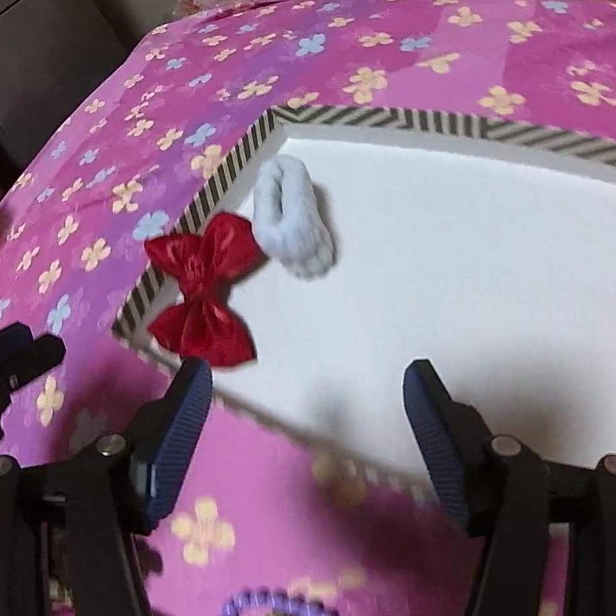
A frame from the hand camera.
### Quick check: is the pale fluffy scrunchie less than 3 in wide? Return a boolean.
true

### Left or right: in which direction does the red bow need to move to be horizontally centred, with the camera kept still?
right

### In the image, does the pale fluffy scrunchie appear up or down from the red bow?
up

